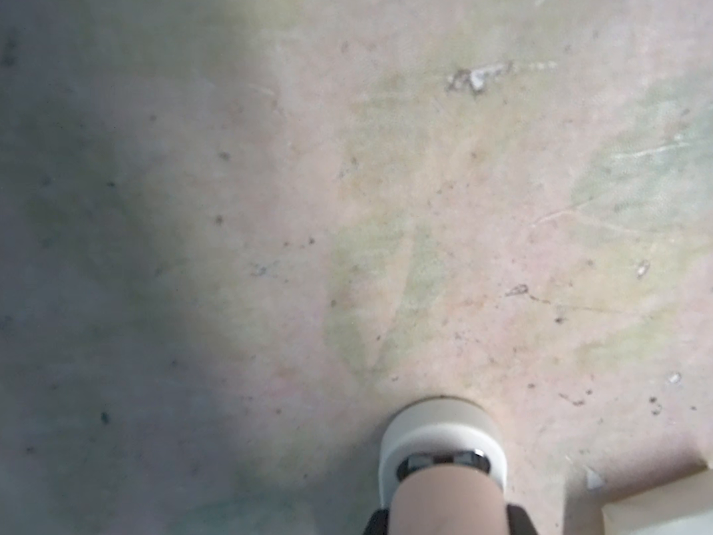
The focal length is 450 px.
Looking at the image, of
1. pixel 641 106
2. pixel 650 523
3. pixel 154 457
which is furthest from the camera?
pixel 154 457

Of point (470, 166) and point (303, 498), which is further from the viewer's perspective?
point (303, 498)

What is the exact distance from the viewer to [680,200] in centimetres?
7.1

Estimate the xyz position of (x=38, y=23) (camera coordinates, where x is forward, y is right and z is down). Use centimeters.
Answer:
(7.4, -4.3, -3.2)

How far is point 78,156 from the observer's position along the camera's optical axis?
8.1cm

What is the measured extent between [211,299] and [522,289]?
5.8 cm

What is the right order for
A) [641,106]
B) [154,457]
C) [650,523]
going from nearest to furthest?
[641,106]
[650,523]
[154,457]

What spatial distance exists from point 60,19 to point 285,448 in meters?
0.080

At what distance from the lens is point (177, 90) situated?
75 mm

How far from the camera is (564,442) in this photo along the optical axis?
3.78 inches

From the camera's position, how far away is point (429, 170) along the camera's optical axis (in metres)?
0.075

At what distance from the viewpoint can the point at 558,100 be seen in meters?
0.067

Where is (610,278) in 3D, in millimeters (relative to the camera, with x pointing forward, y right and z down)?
(78, 49, 2)

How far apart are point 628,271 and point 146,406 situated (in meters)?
0.099

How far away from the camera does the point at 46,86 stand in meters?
0.077

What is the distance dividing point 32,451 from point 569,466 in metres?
0.117

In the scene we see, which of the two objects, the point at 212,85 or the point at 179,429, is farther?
the point at 179,429

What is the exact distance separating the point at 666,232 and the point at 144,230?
93 millimetres

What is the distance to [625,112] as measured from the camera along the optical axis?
6.6cm

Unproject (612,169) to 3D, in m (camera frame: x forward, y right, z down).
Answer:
(0.070, 0.044, -0.016)

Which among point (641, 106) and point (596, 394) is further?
point (596, 394)

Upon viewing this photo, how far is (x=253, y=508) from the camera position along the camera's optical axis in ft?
0.368

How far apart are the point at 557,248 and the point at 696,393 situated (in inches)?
1.93
